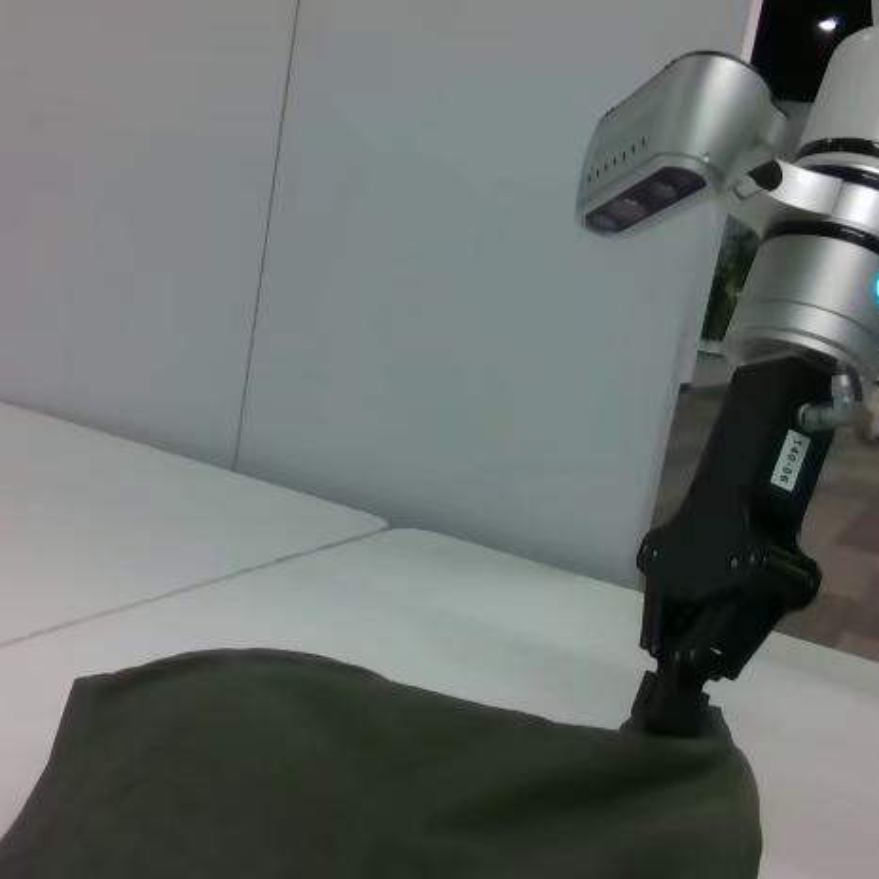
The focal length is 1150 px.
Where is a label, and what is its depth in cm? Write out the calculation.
Pixel: (794, 451)
Edge pixels: (780, 488), (799, 435)
Size in pixels = √((799 − 780)² + (488 − 435)²) = 56 px
True size ≈ 2.4 cm
Depth = focal length × true size ÷ size in pixels = 1150 × 2.4 ÷ 56 = 49.3 cm
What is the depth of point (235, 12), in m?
1.050
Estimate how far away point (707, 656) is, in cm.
48.3
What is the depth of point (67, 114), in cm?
114.5
